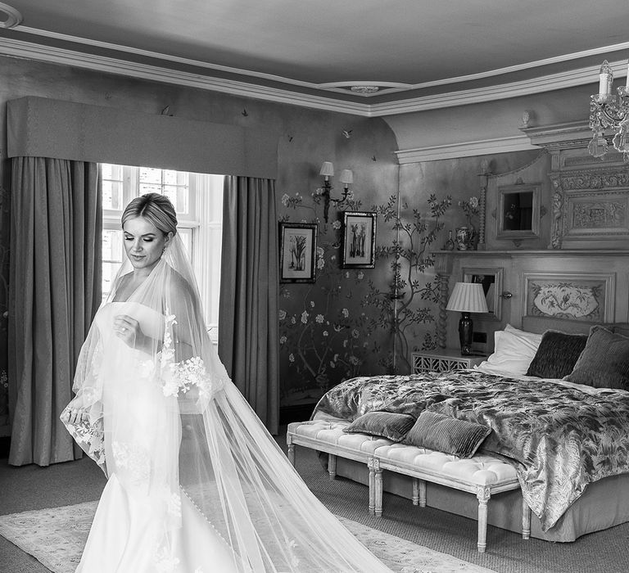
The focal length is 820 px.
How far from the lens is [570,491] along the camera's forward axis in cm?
439

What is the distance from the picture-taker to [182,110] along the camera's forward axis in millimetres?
6934

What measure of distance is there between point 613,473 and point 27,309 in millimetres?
4026

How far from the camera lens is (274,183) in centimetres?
732

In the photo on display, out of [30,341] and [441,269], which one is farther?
[441,269]

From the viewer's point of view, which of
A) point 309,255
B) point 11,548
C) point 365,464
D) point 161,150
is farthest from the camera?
point 309,255

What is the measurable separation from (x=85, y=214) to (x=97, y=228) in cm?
15

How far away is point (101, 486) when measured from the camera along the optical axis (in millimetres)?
5504

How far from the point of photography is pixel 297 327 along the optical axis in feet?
25.7

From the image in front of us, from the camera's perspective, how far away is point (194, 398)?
3.07 metres

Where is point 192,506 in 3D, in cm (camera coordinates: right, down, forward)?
(-45, 81, 303)

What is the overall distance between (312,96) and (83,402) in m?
5.10

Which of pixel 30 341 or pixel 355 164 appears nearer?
pixel 30 341

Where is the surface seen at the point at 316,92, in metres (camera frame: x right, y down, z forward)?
(0.02, -1.79, 7.58)

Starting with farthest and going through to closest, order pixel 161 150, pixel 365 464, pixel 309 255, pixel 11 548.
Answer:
pixel 309 255
pixel 161 150
pixel 365 464
pixel 11 548

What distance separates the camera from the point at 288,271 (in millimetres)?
7680

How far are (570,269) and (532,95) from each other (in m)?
1.52

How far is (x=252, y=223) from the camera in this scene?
7.12 m

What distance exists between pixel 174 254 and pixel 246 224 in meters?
3.88

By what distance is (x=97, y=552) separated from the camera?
310 centimetres

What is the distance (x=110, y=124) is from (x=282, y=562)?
13.4ft

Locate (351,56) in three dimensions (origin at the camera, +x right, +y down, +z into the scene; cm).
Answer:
(28, -176, 625)

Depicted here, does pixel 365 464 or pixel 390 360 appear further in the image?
pixel 390 360
